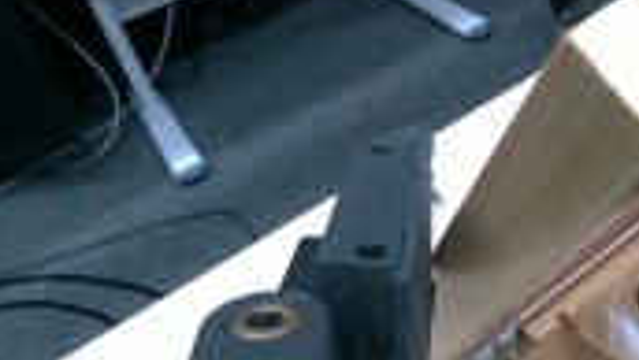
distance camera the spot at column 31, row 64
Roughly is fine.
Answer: 6 feet
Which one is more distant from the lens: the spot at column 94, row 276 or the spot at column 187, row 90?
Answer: the spot at column 187, row 90
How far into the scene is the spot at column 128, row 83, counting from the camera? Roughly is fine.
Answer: 7 feet
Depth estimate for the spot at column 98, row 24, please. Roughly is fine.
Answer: 6 feet
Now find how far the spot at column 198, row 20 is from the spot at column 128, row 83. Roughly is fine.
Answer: 1 foot
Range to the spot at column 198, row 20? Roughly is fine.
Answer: 8 feet
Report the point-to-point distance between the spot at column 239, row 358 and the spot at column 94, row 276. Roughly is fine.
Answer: 5 feet
